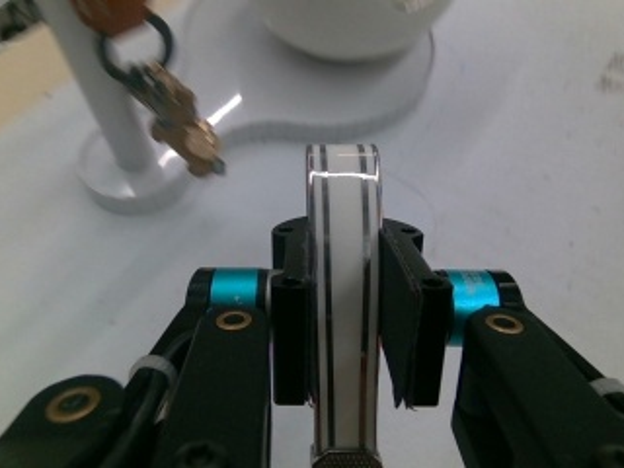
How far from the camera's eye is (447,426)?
184 mm

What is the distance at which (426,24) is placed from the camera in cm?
22.9

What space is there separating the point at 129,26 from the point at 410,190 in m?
0.163

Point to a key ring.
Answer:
(184, 119)

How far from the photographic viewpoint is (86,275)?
0.202 metres

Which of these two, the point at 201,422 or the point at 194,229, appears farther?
the point at 194,229

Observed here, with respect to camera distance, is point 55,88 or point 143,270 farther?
point 55,88

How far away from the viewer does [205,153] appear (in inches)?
7.59

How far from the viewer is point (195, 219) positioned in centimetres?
22.2

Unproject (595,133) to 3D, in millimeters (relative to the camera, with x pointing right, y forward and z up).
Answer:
(185, 278, 66)

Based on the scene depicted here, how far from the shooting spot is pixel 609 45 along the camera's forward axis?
1.069 ft

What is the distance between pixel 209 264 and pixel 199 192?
0.044 metres

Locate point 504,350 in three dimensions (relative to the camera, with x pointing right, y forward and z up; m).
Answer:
(0.029, 0.064, -0.017)

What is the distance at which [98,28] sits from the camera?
0.131m

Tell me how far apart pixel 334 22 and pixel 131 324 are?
0.587 feet

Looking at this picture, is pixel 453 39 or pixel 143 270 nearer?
pixel 143 270

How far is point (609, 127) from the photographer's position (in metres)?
0.282

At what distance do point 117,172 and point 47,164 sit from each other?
5.0cm
